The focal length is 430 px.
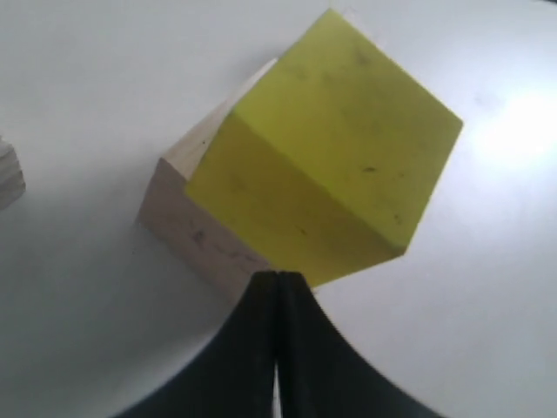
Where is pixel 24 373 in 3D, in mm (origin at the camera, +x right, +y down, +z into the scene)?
(-109, 79, 186)

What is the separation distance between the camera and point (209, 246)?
19.7cm

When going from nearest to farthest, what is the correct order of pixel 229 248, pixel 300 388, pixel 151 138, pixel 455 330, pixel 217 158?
pixel 300 388 → pixel 217 158 → pixel 229 248 → pixel 151 138 → pixel 455 330

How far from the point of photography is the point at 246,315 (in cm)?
9.0

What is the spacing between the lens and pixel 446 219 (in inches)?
12.59

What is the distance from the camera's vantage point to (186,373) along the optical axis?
7.0 centimetres

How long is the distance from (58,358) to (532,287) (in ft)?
1.057

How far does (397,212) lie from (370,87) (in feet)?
0.132

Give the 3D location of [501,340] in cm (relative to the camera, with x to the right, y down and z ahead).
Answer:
(15.6, 10.4, 30.0)

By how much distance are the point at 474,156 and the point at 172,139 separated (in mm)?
249

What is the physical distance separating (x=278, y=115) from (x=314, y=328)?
5.7 cm

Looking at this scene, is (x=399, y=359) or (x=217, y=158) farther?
(x=399, y=359)

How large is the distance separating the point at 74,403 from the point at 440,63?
370 millimetres

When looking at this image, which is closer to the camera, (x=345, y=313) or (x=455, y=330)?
(x=345, y=313)

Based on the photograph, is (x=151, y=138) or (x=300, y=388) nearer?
(x=300, y=388)

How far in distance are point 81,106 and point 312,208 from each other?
17.5cm

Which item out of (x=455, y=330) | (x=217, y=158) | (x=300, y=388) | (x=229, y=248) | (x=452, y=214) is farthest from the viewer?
(x=452, y=214)

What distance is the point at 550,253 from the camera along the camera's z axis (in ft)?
1.157

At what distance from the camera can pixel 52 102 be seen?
0.235 m

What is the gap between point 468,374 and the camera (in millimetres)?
278

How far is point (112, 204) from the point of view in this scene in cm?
22.7

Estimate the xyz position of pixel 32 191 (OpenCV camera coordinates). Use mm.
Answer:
(-121, 1, 214)

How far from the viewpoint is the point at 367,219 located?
11.5 cm
